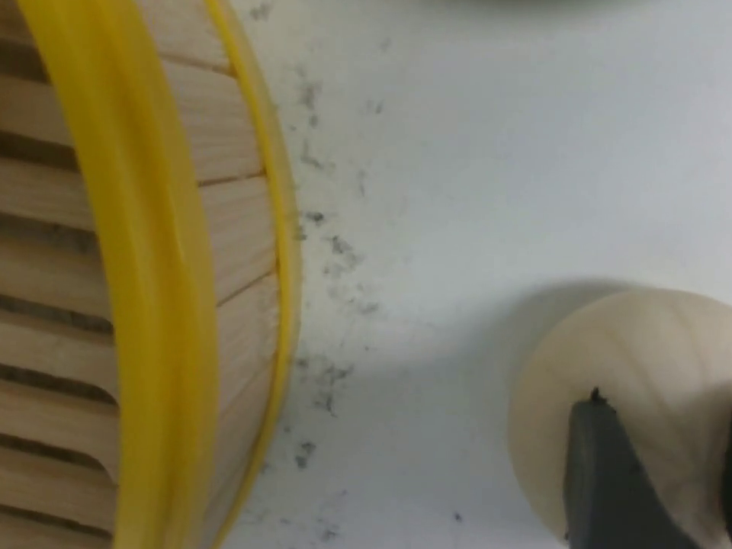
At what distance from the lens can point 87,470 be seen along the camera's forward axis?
0.450 ft

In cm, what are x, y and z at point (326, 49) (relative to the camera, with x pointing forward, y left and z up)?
(14.2, 0.8, 4.6)

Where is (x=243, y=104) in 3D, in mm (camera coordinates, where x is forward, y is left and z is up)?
(127, 22, 31)

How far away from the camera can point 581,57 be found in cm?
13.3

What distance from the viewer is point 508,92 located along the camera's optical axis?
137mm

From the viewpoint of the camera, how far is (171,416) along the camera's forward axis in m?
0.09

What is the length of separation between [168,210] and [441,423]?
8.6cm

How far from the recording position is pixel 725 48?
5.07 inches

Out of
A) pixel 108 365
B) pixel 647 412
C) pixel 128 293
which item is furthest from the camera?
pixel 108 365

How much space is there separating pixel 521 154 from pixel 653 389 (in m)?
0.05

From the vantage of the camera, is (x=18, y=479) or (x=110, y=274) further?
(x=18, y=479)

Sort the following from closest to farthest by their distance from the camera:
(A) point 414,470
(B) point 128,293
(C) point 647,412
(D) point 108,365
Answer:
(B) point 128,293 → (C) point 647,412 → (D) point 108,365 → (A) point 414,470

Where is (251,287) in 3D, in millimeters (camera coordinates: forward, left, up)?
(116, 19, -2)

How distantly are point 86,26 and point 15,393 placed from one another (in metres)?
0.08

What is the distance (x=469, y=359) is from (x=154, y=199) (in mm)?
82

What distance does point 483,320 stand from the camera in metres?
0.15

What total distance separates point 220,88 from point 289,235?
0.106 ft

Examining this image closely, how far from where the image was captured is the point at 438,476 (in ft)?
0.50

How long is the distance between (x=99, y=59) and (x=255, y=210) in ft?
0.14

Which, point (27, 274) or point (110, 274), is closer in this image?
point (110, 274)

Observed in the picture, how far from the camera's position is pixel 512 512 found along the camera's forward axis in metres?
0.15

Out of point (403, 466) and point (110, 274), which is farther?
point (403, 466)

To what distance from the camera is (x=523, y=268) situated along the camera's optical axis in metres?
0.14
